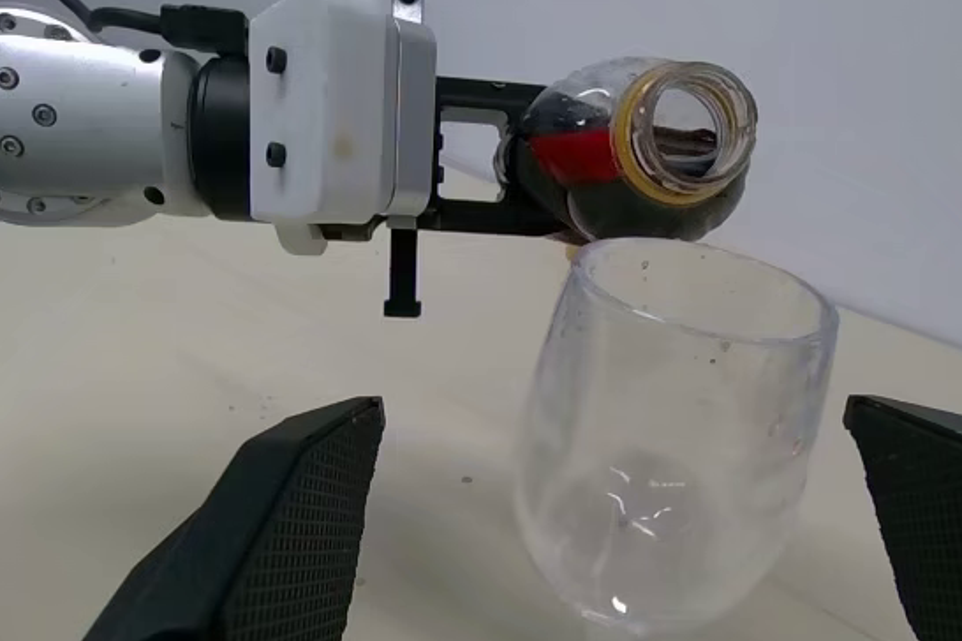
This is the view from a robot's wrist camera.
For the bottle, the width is 0.043 m.
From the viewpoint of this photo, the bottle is 0.158 m away.
